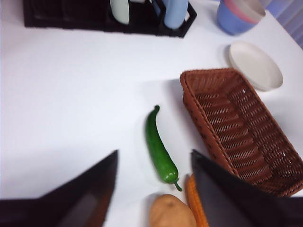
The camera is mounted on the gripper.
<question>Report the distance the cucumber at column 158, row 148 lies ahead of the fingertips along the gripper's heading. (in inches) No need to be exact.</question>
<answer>8 in along the approach axis.</answer>
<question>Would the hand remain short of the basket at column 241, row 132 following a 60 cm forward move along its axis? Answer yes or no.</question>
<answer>No</answer>
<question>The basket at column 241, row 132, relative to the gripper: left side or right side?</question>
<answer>Pretty sure it's right.</answer>
